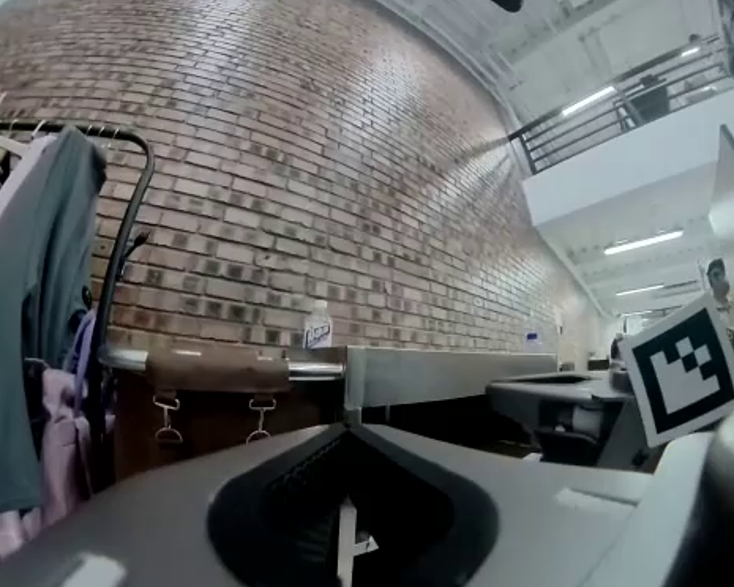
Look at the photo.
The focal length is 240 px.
Q: Who's closer to the camera, the surface at 488,344 or the surface at 474,185?
a) the surface at 488,344 b) the surface at 474,185
A: a
Q: Between the surface at 532,291 and the surface at 310,270, which is at greater depth?
a) the surface at 532,291 b) the surface at 310,270
A: a
Q: Can you tell how far the surface at 169,365 is from the camera?
a) 12.8 centimeters b) 18.5 centimeters c) 26.9 centimeters d) 39.2 centimeters
A: b
Q: Let me know the depth of the surface at 220,324.
a) 59.3 centimeters b) 95.4 centimeters
A: a
Q: how far away is the surface at 532,291 from the surface at 220,324
a) 447.8 centimeters b) 244.4 centimeters c) 1503.3 centimeters d) 820.4 centimeters
A: b
Q: the camera and the surface at 314,210 less than 100 centimeters apart?
a) Yes b) No
A: a
